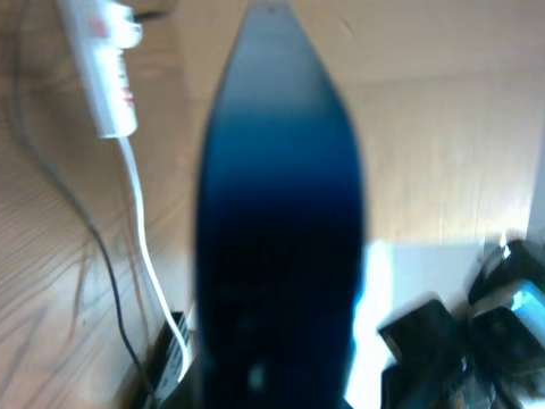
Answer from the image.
the spot at (527,298) depth: 0.237 m
the spot at (82,164) depth: 0.406 m
the spot at (181,333) depth: 0.596 m
the spot at (14,235) depth: 0.296 m
the spot at (106,238) depth: 0.443 m
the spot at (110,332) depth: 0.435 m
true distance the spot at (86,306) to the spot at (14,235): 0.128 m
estimated depth of the spot at (86,306): 0.391 m
